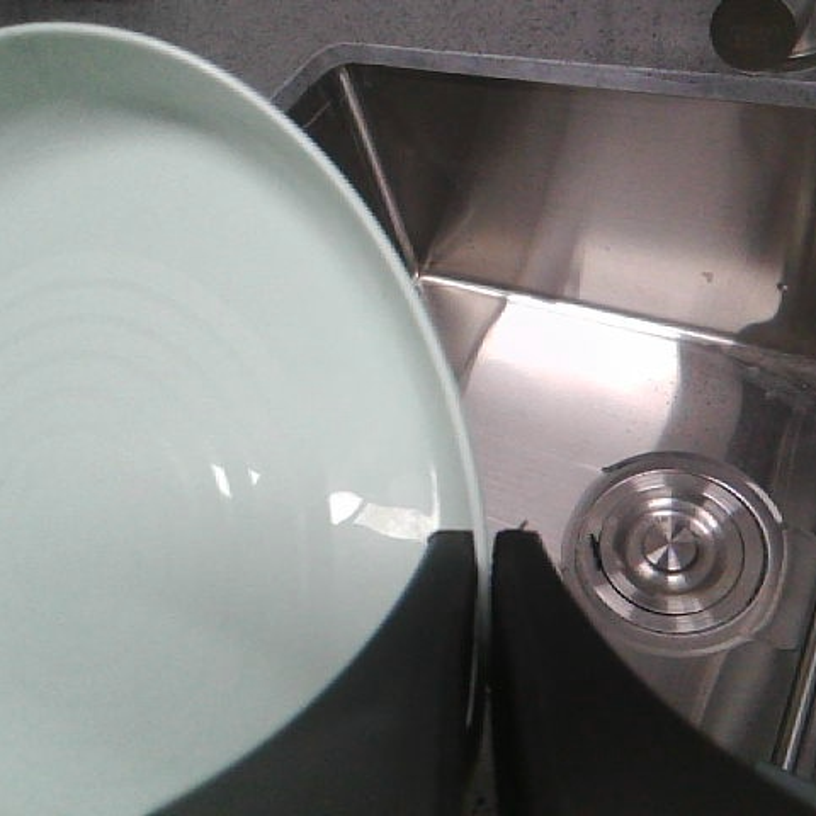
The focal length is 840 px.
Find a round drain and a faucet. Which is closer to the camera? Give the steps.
Round drain: at (675, 539), depth ≈ 55.3 cm
Faucet: at (762, 34), depth ≈ 40.9 cm
Compare the depths: 40.9 < 55.3
Closer: faucet
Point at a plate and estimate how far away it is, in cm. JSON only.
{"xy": [206, 449], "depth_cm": 16.1}
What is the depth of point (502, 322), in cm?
68.5
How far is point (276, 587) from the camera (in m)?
0.152
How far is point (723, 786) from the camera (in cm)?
6.2
